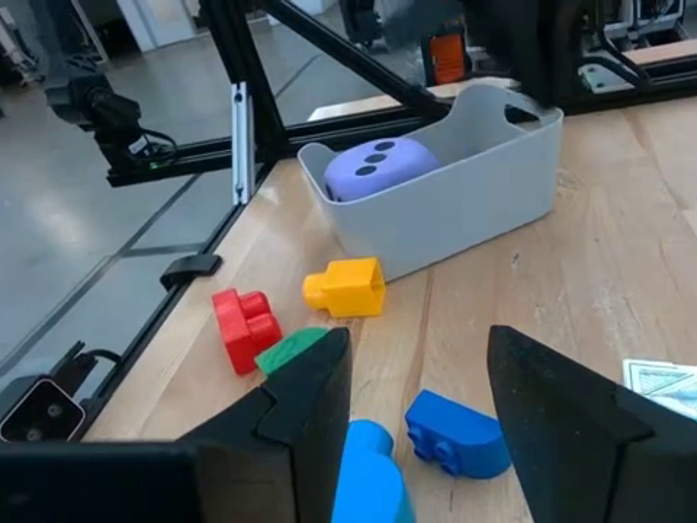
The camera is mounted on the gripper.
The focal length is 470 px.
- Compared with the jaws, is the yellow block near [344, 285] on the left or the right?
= left
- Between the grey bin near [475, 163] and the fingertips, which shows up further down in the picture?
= the fingertips
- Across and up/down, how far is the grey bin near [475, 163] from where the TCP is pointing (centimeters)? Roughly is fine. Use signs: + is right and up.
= 6, 1
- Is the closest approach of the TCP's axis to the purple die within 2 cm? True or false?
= true
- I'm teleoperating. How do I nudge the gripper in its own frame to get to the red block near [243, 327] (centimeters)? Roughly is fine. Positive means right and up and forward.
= -10, -10, 19
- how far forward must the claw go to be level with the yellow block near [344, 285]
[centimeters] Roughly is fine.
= 21
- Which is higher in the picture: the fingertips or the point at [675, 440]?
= the fingertips
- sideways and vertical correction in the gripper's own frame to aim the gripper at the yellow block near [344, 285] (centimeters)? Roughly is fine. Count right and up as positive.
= -3, -8
